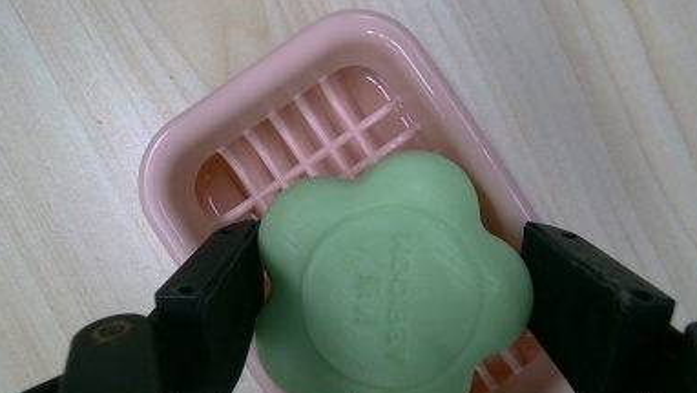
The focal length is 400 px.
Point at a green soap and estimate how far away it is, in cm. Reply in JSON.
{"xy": [402, 298], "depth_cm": 8.4}
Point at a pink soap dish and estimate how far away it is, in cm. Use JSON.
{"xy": [345, 101], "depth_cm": 12.3}
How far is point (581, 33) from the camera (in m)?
0.133
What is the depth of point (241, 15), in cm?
13.3
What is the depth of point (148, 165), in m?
0.102
